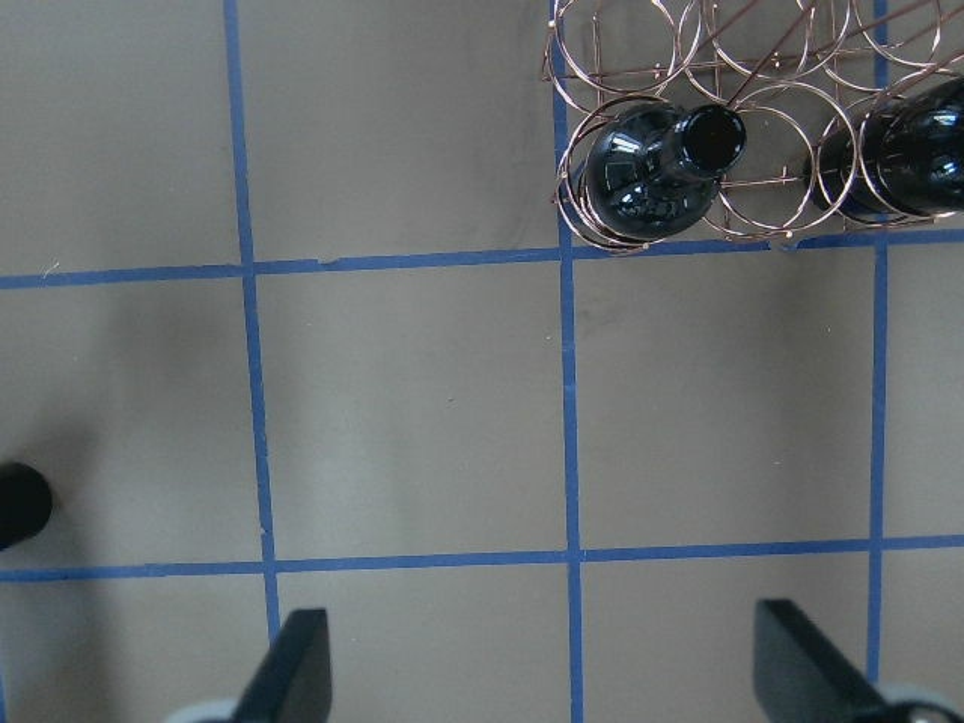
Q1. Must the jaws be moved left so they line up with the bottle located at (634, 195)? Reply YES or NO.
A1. NO.

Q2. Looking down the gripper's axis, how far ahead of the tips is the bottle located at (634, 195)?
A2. About 0.207 m.

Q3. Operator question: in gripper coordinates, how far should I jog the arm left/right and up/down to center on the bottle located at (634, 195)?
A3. 0.063 m to the right; 0.125 m up.

